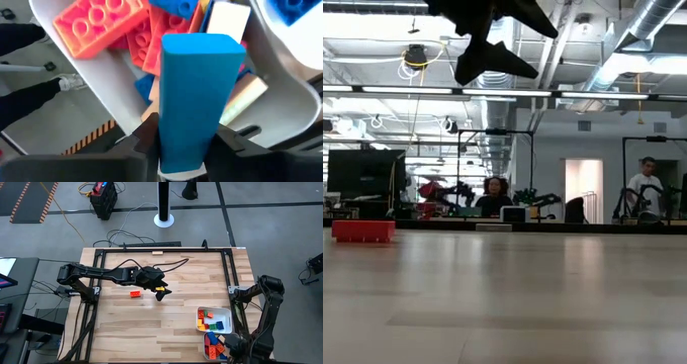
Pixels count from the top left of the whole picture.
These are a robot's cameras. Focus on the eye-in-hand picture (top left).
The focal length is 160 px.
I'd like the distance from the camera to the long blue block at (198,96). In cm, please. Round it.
6 cm.
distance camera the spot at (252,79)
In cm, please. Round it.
15 cm.
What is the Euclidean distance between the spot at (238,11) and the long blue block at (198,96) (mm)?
87 mm.
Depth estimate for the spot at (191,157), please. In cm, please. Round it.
9 cm.
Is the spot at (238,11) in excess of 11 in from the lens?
No.
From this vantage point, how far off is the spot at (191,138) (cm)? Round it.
8 cm.
